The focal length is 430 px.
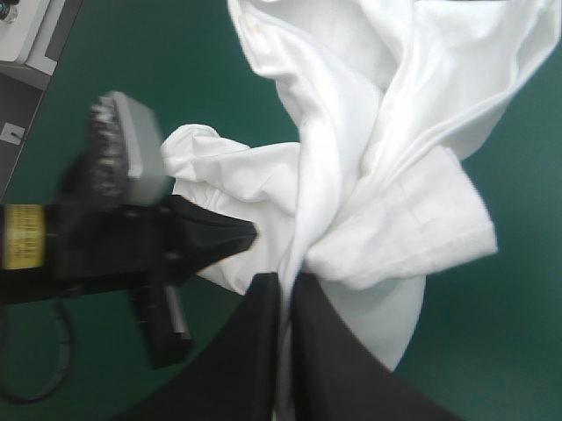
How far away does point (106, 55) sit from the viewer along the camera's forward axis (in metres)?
0.649

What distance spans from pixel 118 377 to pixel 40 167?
361mm

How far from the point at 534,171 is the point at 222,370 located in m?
0.303

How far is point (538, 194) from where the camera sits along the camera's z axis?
11.93 inches

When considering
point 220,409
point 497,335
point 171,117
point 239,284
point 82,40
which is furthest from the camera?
point 82,40

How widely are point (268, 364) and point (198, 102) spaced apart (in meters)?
0.466

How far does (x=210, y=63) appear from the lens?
1.715 ft

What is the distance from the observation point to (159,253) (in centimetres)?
25.2

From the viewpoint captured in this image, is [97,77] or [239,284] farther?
[97,77]

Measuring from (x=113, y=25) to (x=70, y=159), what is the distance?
0.695 feet

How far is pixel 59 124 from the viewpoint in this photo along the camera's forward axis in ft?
2.196

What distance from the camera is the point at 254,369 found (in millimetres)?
74

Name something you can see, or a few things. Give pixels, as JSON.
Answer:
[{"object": "cloth", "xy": [369, 175]}]

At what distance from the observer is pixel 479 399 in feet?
0.957

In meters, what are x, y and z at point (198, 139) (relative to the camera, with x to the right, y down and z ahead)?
(-0.088, -0.055, 0.466)

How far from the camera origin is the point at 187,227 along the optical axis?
264mm

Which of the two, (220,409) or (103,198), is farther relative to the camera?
(103,198)

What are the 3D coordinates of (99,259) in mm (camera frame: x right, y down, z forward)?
(-101, 39, 245)
